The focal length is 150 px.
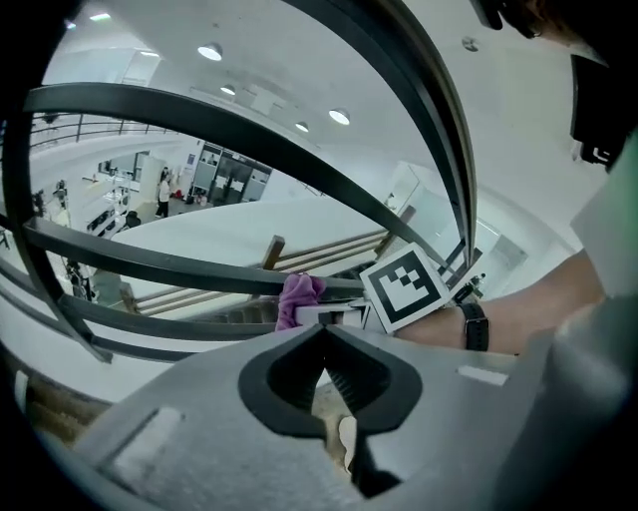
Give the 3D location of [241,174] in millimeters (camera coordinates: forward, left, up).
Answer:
(6347, 3841, 3731)

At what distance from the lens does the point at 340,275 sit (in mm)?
2646

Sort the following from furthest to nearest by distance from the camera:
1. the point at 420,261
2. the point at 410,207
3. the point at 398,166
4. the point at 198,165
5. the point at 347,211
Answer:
the point at 198,165 → the point at 398,166 → the point at 410,207 → the point at 347,211 → the point at 420,261

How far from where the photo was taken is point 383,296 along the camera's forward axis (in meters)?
0.135

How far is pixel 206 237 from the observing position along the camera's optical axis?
1.519 meters

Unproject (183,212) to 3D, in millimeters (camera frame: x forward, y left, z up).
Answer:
(4868, 5689, 1618)

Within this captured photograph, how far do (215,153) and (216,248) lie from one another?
6.710 meters

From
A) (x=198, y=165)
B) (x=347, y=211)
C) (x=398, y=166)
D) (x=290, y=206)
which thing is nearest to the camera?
(x=290, y=206)

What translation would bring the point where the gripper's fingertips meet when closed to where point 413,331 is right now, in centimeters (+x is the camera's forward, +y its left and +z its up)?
(1.1, -8.1, -2.4)

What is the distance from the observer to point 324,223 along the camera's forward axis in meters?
2.060

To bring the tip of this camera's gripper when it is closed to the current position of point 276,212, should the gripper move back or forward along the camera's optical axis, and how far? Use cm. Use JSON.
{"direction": "forward", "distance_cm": 160.9}

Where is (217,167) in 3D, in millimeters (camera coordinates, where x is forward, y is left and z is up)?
(5679, 4811, 3916)

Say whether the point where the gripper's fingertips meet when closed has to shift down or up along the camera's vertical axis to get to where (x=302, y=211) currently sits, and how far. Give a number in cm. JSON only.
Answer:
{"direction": "up", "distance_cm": 55.5}

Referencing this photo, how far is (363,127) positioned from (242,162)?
5.543 meters

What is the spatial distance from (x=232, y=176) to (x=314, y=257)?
682.7 centimetres

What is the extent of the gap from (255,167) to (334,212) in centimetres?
658.3

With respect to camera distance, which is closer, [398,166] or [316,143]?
[398,166]

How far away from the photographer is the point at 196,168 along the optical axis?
524.1 centimetres

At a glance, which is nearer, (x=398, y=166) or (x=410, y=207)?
(x=410, y=207)

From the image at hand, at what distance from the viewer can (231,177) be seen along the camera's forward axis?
6.234m

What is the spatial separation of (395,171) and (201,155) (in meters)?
7.776

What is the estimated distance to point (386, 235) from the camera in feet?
8.952

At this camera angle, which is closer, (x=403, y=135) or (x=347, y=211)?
(x=347, y=211)

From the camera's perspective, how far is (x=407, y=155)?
2.549 metres

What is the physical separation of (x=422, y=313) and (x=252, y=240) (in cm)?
192.7

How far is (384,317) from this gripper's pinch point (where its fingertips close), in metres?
0.056

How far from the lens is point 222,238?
1611 mm
